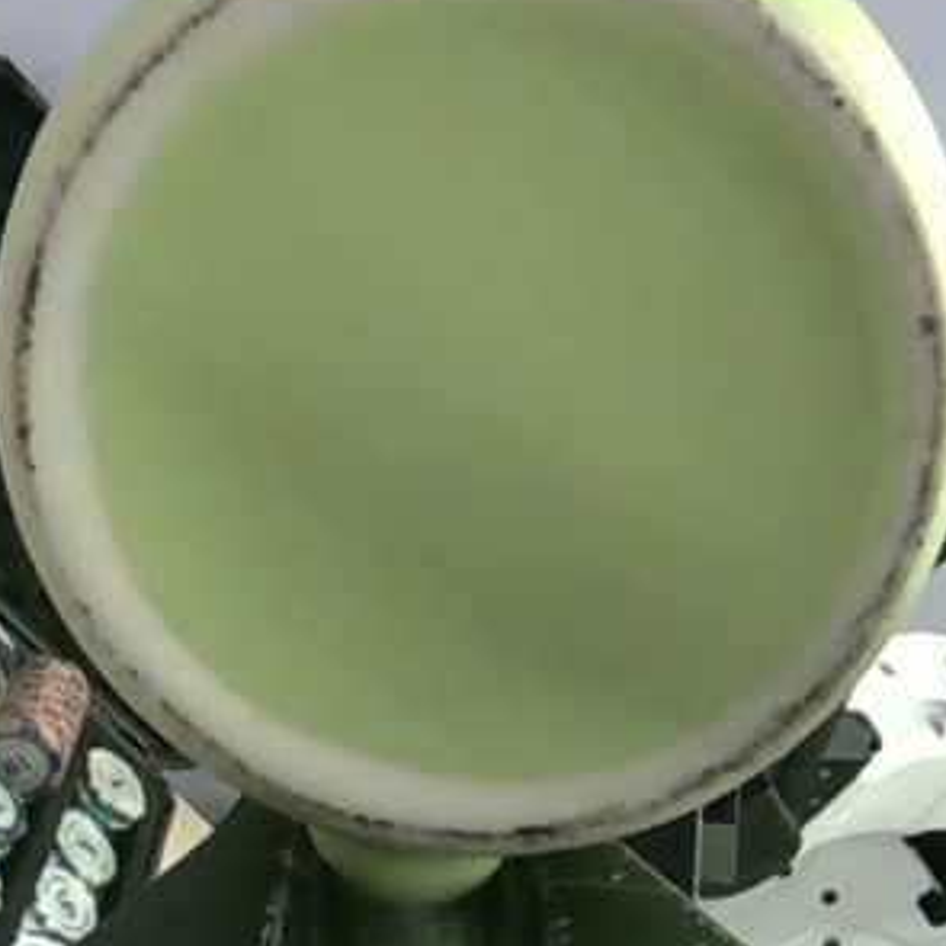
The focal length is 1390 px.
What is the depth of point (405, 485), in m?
0.082
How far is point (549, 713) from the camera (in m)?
0.088
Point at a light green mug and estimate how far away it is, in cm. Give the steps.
Pixel: (482, 319)
Edges: (27, 531), (944, 164)
Size in pixels = √((944 − 27)² + (531 − 164)²) = 988 px
Actual size ≈ 5.8 cm
Depth = focal length × actual size ÷ size in pixels = 1390 × 5.8 ÷ 988 = 8.2 cm
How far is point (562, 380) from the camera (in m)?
0.080
